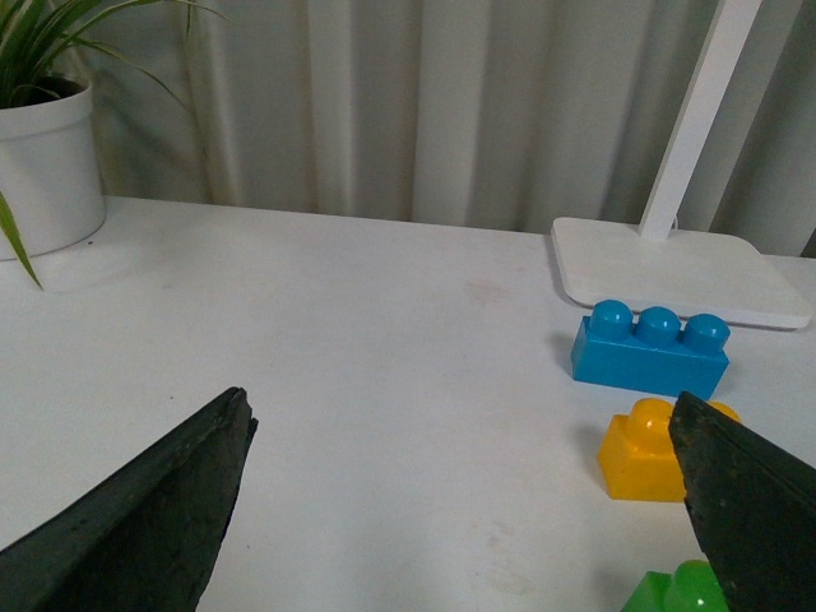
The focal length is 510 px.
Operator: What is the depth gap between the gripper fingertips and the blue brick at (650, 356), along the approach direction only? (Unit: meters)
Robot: 0.215 m
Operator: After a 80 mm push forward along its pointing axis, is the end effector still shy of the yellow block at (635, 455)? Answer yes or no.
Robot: Yes
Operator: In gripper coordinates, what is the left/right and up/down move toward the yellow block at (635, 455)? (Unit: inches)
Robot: Right by 4.5 in, down by 5.5 in
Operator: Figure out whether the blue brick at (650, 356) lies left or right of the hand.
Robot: Right
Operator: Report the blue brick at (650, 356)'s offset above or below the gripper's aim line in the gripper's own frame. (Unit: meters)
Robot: Down by 0.138 m
